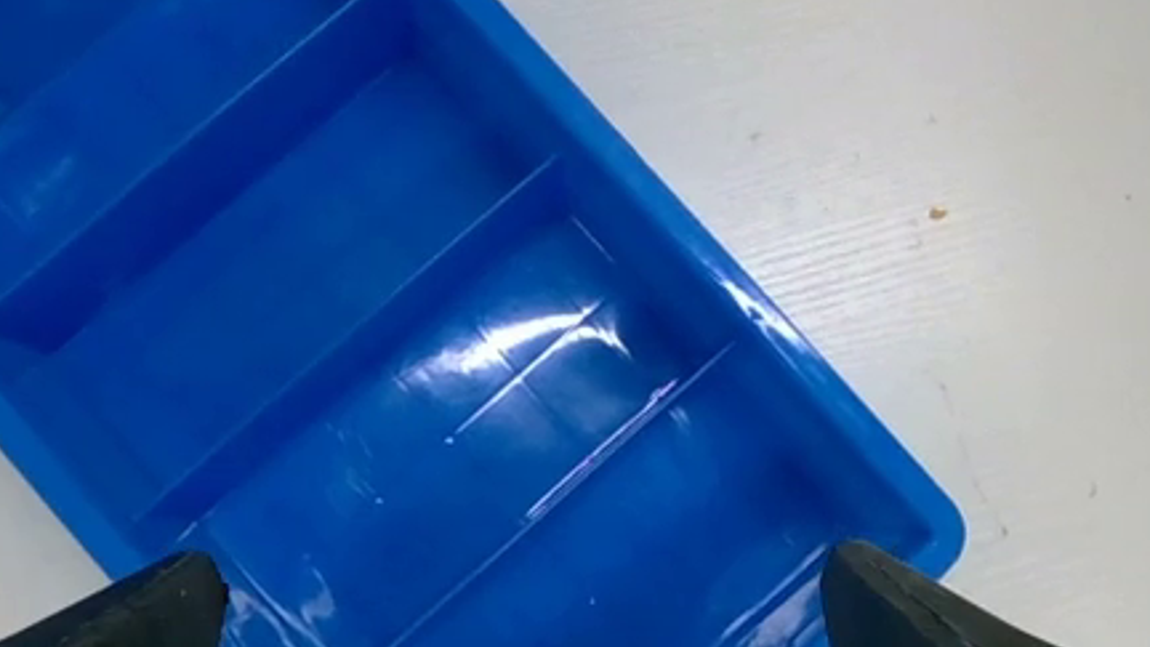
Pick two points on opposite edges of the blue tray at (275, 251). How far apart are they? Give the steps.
True span ≈ 19.2 cm
Edges: (94, 553), (598, 115)
Apparent span = sqrt((598 - 94)^2 + (553 - 115)^2) = 668 px
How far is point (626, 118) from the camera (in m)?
0.40
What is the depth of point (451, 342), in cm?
38.6
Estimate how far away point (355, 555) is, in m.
0.38
